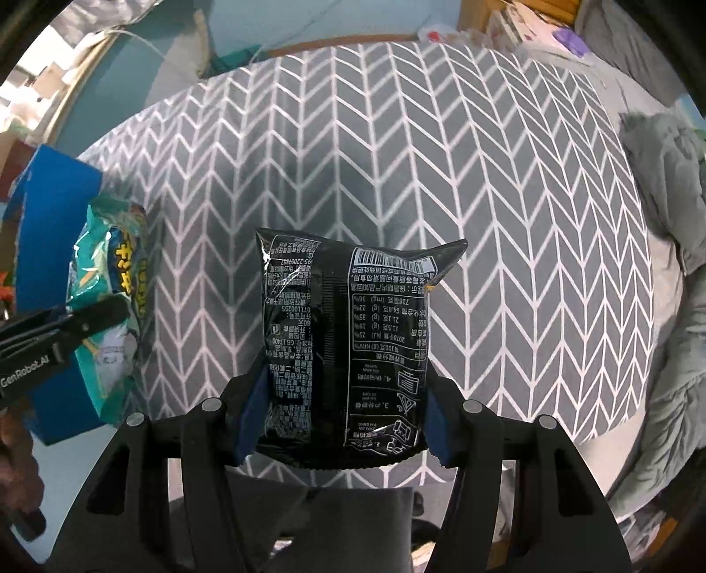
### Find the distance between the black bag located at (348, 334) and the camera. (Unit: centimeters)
9.4 cm

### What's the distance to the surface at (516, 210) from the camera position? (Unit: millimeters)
133 mm

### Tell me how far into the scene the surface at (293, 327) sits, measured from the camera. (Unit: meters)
0.097 m

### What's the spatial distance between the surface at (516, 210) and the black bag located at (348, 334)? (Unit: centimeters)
12.4 cm

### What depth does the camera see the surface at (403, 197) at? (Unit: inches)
5.7 in

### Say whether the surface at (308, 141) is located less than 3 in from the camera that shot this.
No

